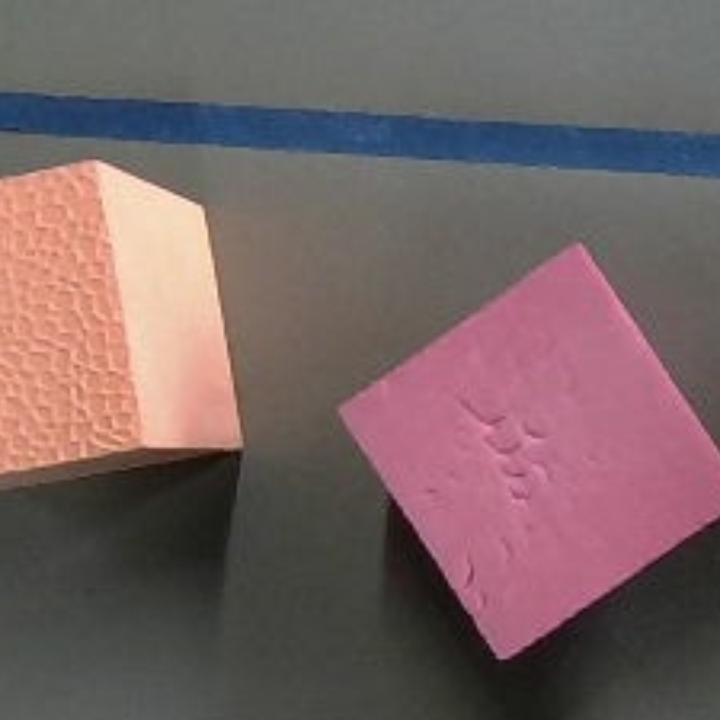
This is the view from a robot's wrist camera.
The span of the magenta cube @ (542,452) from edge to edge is 5.9 centimeters.
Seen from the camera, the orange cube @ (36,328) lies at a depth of 30.4 centimeters.
